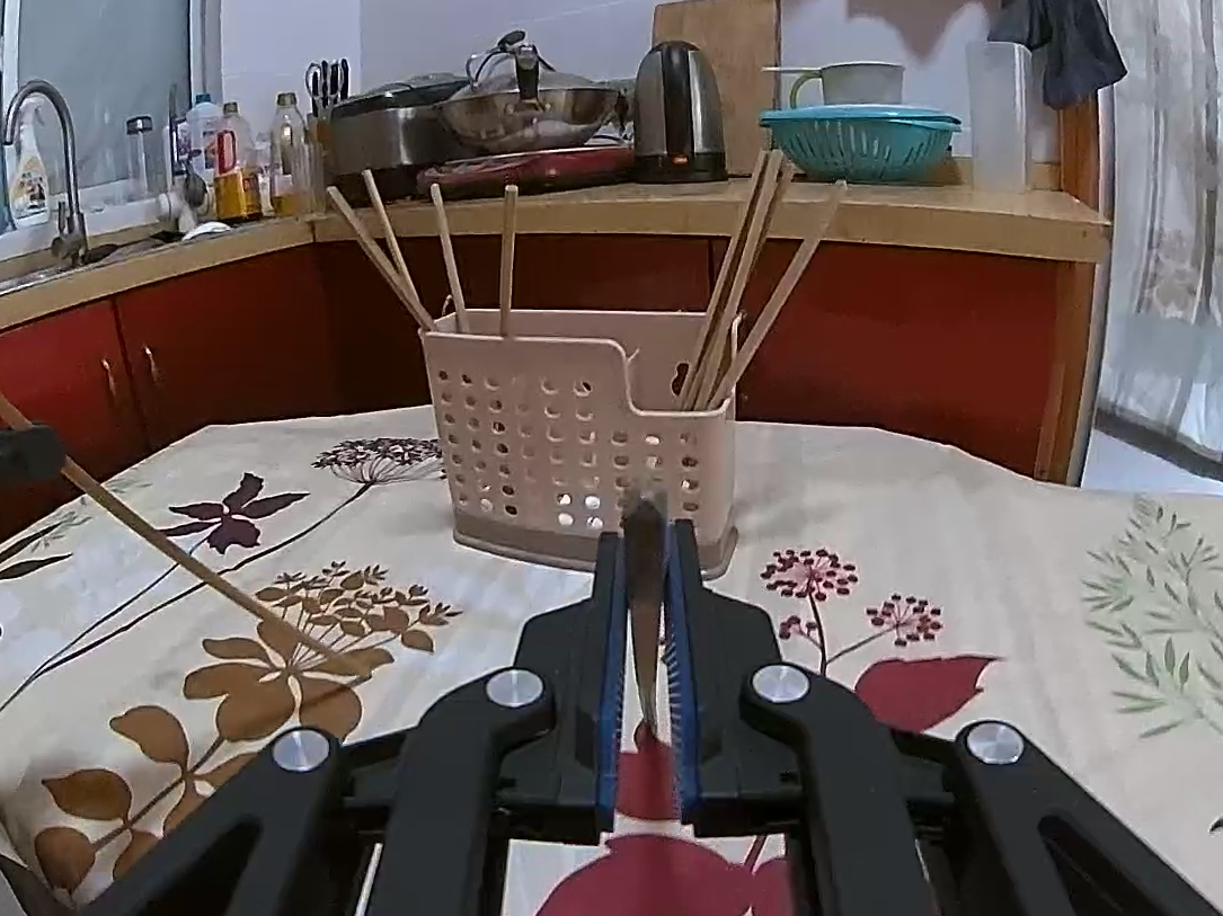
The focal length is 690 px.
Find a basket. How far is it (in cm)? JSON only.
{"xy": [544, 426], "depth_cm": 38.7}
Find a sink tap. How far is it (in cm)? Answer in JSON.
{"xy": [69, 218], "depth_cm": 97.0}
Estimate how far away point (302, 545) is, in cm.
43.9
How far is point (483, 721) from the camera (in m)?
0.07
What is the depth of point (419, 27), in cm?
153.4
